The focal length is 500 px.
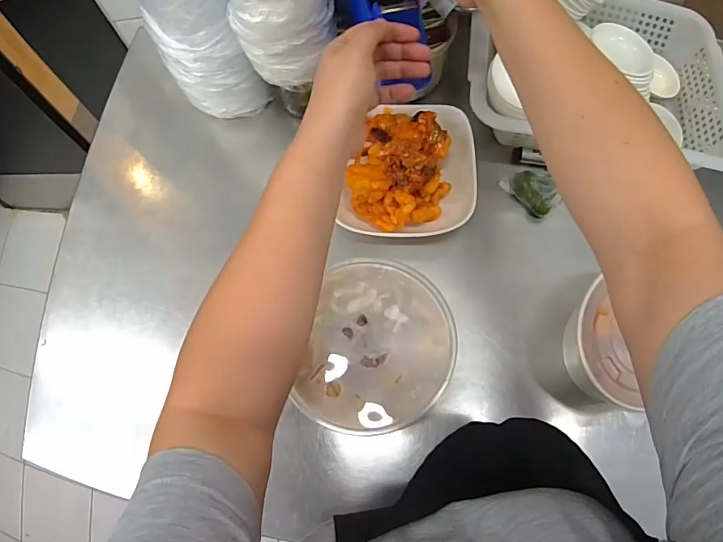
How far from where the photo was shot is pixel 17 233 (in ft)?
4.99

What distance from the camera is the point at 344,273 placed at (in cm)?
42.8

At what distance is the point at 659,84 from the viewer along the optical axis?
1.715 feet

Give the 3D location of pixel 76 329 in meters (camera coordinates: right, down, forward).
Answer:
(-0.335, 0.075, 0.518)

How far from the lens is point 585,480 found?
245mm

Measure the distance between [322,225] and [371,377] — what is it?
0.454ft

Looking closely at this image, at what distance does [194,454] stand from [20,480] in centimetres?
164.9

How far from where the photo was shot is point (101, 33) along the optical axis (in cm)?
66.4

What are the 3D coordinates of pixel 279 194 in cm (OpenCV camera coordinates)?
(-5.3, -4.9, 31.6)

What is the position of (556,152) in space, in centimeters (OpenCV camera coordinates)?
(11.5, -6.8, 27.2)

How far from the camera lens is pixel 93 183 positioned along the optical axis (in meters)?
0.56

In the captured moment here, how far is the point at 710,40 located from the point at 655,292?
46.0 centimetres

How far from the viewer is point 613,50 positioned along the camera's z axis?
0.42 m

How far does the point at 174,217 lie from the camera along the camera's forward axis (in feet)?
1.80

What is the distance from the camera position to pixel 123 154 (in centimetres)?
57.3
